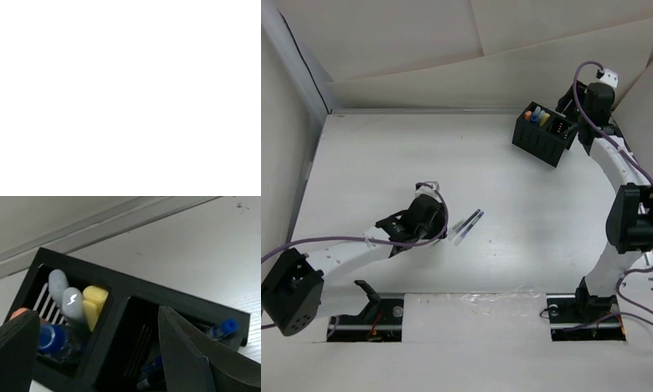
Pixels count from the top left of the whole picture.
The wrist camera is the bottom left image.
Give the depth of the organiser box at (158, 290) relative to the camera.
Approximately 245 millimetres
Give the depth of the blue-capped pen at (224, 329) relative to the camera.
Approximately 212 millimetres
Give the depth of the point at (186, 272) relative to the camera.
Approximately 381 millimetres
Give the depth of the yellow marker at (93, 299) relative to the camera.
Approximately 260 millimetres
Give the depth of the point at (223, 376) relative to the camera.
Approximately 75 millimetres
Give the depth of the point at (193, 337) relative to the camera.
Approximately 107 millimetres
